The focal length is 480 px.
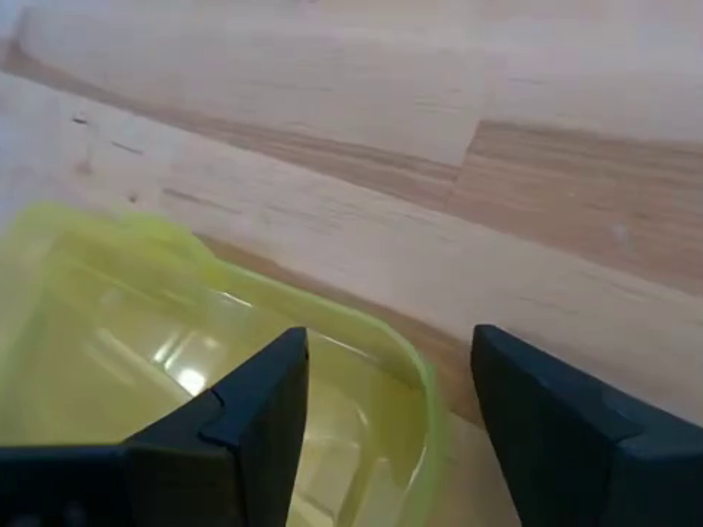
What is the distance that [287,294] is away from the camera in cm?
14.5

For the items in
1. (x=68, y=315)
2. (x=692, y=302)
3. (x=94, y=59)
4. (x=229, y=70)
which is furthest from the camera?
(x=94, y=59)

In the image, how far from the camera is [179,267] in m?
0.172

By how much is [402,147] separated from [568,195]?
4.7 cm

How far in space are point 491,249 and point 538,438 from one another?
5.0 centimetres

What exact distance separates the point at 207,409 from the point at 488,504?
7.1cm

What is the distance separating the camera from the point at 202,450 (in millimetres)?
54

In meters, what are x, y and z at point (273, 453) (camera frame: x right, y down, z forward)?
(-0.012, 0.029, 0.073)

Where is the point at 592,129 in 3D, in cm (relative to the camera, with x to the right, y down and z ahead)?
(5.5, -3.1, 10.8)

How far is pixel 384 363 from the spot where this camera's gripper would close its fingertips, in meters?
0.017

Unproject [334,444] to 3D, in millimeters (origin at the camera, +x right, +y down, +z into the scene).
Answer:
(-4, 48, 127)

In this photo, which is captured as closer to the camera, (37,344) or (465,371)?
(465,371)

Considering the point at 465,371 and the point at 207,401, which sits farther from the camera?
the point at 465,371

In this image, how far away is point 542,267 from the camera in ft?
0.353

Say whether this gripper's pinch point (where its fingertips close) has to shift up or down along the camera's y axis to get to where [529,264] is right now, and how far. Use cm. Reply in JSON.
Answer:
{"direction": "up", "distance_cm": 1.9}

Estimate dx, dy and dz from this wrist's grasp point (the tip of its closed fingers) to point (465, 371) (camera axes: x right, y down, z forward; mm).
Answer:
(16, 7, 3)

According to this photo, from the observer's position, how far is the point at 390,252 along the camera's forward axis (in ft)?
0.424

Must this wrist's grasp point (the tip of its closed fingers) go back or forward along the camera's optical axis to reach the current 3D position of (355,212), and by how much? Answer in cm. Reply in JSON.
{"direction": "forward", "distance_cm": 2.9}

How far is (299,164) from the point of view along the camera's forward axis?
0.152m

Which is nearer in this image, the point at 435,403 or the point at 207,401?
the point at 207,401

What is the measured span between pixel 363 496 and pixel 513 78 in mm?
113

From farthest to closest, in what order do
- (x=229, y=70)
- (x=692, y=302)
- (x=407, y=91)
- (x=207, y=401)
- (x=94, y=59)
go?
(x=94, y=59)
(x=229, y=70)
(x=407, y=91)
(x=692, y=302)
(x=207, y=401)

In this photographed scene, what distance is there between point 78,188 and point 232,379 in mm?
191

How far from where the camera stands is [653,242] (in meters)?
0.097

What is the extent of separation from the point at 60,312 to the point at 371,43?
0.575 ft

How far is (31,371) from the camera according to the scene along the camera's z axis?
21.4 cm

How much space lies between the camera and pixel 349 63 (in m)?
0.150
